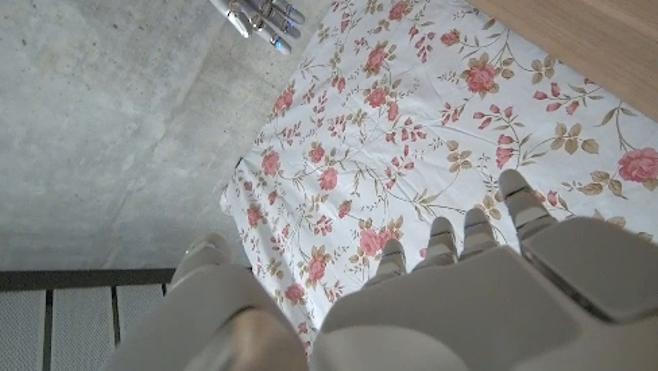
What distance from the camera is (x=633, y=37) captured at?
1.028ft

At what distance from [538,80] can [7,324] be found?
164.2 cm

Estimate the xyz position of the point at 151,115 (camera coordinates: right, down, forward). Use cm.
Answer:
(-56.9, -20.8, 101.7)

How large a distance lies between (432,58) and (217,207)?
3.672 ft

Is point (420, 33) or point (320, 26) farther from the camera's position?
point (320, 26)

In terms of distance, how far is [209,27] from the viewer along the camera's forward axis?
92.0 centimetres

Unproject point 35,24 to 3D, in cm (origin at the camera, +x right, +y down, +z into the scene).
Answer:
(-68.4, -34.5, 76.1)

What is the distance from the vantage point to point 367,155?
72.6 centimetres

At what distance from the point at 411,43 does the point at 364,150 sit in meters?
0.26

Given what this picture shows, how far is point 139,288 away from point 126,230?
28.7cm

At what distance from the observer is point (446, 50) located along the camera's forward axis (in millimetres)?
640

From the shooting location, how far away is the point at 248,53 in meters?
1.02

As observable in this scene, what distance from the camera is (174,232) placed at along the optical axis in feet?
4.63

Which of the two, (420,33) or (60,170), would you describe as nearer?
(420,33)

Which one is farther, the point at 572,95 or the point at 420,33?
the point at 420,33

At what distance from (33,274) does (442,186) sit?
150.0 centimetres

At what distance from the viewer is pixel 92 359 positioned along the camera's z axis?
44.23 inches

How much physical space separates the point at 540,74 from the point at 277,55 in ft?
2.68

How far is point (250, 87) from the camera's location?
1.10 m

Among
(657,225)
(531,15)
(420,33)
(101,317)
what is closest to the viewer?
(657,225)

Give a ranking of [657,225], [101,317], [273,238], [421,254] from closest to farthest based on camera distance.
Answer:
[657,225] < [421,254] < [273,238] < [101,317]

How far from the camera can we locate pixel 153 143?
1082 millimetres

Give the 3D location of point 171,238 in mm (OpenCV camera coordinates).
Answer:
(-715, 223, 1426)
